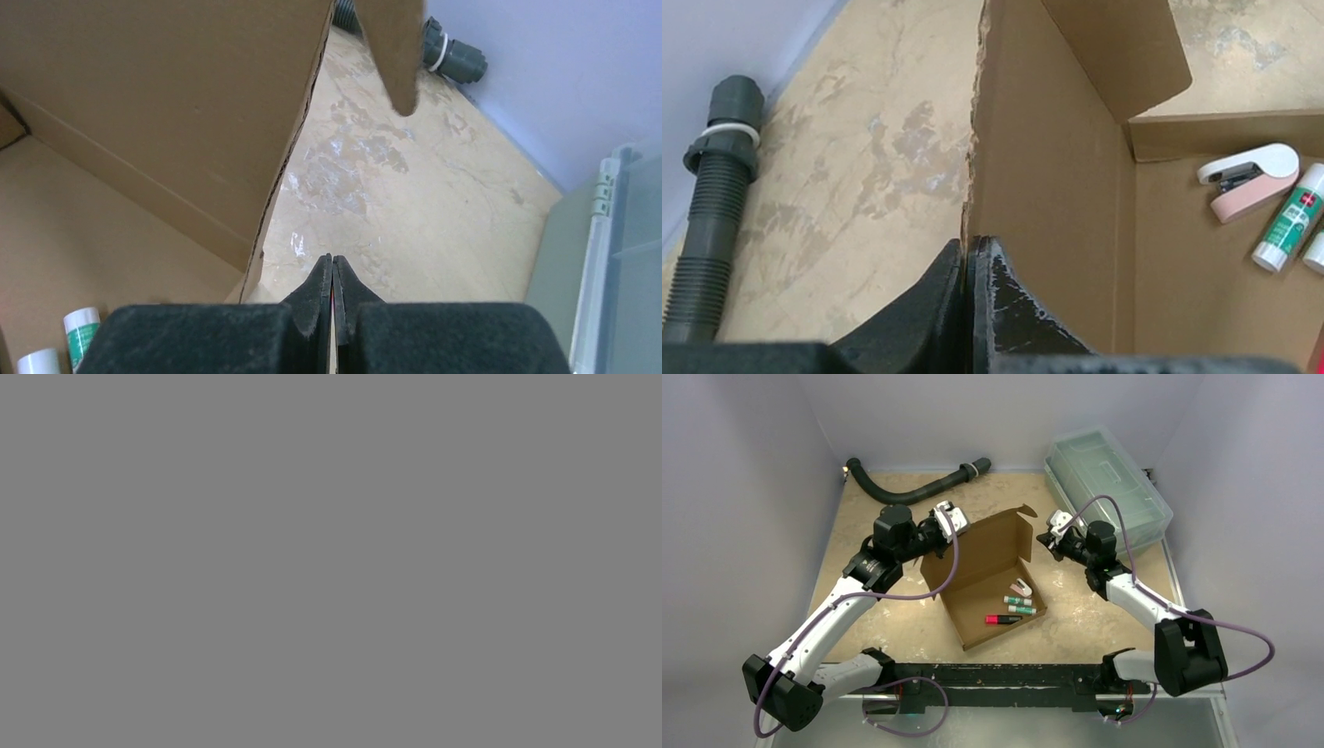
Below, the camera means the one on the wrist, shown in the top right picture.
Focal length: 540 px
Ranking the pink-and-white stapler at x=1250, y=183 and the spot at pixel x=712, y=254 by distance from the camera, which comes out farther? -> the spot at pixel x=712, y=254
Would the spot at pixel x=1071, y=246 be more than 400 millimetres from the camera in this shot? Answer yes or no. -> no
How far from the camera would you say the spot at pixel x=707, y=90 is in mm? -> approximately 579 millimetres
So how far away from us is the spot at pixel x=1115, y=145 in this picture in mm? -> approximately 366 millimetres
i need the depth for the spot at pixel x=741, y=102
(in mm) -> approximately 566 millimetres
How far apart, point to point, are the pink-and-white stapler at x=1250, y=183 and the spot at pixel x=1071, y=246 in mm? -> approximately 191 millimetres
